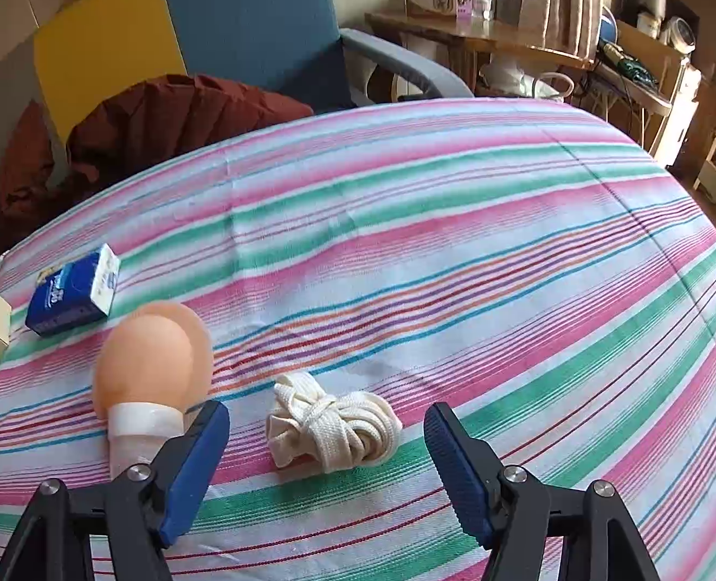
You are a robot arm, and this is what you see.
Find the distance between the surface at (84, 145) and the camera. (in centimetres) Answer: I'd estimate 33.6 cm.
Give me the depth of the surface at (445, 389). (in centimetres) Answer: It's roughly 14.4 cm from the lens.
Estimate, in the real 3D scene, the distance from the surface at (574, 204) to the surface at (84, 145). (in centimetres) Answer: About 60.7 cm apart.
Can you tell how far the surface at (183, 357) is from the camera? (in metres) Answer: 0.126 m.
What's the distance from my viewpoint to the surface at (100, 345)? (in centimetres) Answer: Around 16.1 cm.
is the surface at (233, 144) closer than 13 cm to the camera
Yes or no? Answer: no
